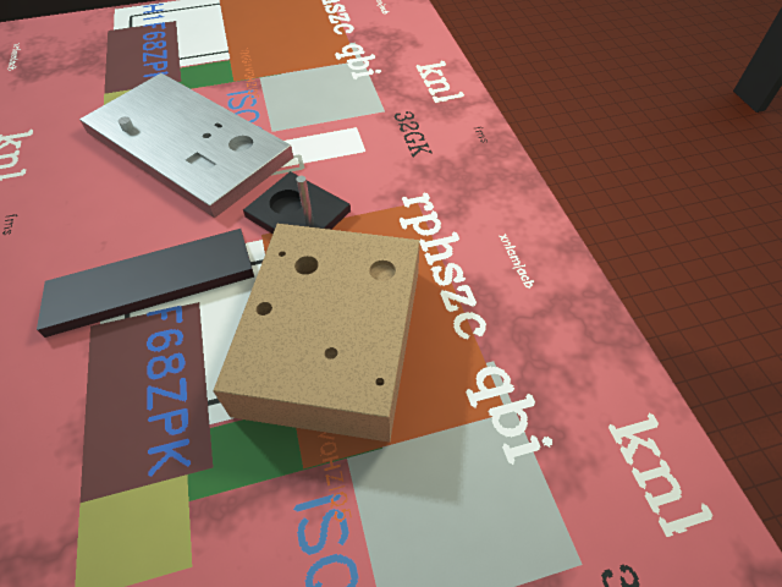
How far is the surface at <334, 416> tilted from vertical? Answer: 0°
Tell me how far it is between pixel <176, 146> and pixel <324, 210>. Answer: 14.8 centimetres
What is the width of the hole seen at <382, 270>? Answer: 1.7 centimetres
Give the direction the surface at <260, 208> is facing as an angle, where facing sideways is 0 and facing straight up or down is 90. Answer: 90°
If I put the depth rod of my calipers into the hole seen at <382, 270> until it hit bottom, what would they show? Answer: 0.5 centimetres
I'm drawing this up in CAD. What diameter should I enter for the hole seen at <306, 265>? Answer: 1.6 centimetres
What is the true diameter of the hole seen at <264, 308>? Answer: 1.0 centimetres
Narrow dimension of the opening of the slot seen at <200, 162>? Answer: 1.3 centimetres
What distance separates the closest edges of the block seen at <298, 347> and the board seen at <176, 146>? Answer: 7.3 centimetres
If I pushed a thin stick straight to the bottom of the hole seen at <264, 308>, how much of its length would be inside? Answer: 1.0 centimetres
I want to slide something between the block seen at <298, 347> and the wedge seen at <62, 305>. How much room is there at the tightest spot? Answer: 1.8 centimetres
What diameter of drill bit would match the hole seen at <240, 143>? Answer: 2.1 centimetres
